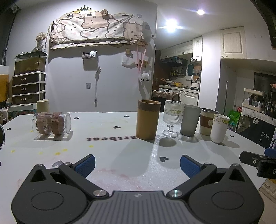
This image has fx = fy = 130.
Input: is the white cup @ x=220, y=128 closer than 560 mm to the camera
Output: Yes
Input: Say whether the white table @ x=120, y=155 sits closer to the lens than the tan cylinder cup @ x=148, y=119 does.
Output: Yes
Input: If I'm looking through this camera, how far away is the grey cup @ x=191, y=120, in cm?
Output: 44.8 cm
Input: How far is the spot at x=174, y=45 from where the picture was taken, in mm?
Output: 2554 mm
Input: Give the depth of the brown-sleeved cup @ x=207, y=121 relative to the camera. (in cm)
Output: 46.4 cm
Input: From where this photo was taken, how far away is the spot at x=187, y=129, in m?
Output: 0.463 m
